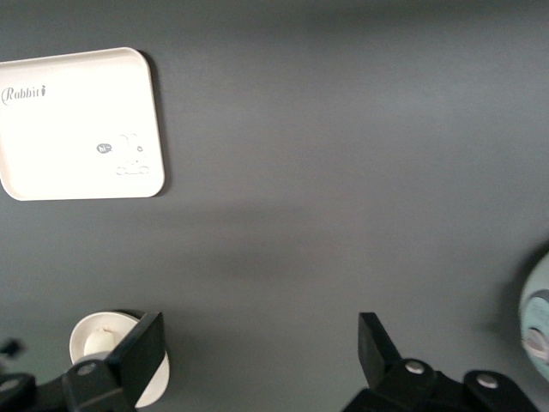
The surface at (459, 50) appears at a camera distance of 41.1 cm.
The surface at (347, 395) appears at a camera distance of 56.1 cm.
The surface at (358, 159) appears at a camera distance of 46.4 cm.
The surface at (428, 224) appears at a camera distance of 46.9 cm.
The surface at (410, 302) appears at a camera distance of 50.2 cm.
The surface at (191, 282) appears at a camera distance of 56.2 cm.
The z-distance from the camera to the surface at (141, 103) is 50.0 cm.
